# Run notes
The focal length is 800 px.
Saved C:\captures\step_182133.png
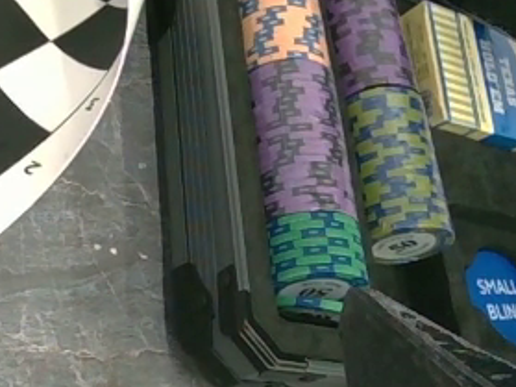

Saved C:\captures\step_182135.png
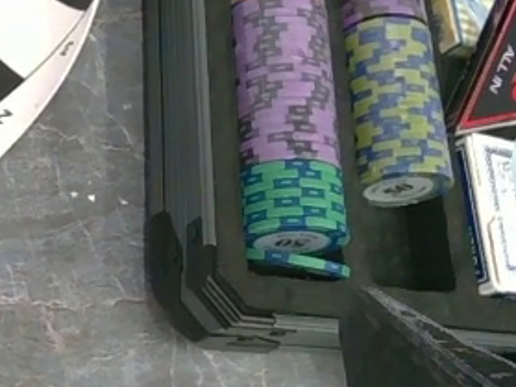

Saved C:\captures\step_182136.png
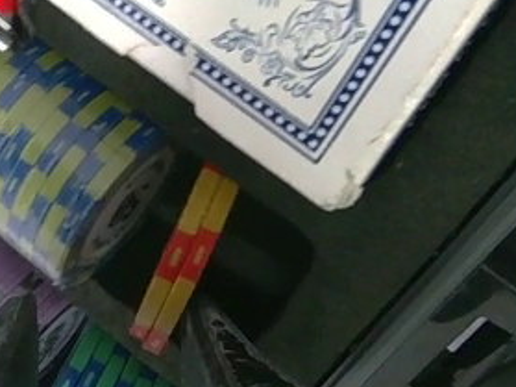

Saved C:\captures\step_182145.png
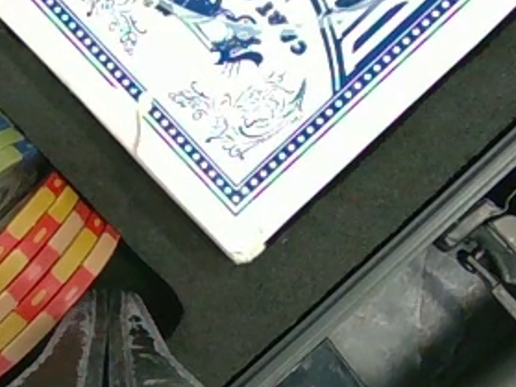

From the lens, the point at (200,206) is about 13.5 centimeters away.
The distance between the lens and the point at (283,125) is 13.6 centimeters.
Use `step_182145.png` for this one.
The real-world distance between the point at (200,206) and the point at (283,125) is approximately 1.9 centimeters.
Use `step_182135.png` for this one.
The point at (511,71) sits 35.4 centimeters from the camera.
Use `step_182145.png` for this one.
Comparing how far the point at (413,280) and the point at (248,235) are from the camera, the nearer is the point at (248,235).
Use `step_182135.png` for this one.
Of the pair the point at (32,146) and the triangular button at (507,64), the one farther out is the triangular button at (507,64).
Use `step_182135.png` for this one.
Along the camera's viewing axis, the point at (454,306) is 31.6 centimeters out.
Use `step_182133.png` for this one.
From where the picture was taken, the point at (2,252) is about 28.4 centimeters away.
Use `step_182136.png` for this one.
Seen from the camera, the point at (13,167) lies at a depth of 13.4 centimeters.
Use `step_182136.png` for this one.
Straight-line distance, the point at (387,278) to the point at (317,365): 2.5 centimeters.
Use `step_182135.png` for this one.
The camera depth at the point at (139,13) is 35.0 centimeters.
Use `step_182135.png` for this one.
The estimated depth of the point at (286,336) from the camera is 28.7 centimeters.
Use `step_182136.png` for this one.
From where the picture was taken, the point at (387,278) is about 13.0 centimeters away.
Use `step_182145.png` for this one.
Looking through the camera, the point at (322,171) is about 13.6 centimeters away.
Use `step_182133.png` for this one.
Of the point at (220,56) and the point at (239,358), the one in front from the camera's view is the point at (239,358).
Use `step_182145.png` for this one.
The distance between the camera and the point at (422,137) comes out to 14.3 centimeters.
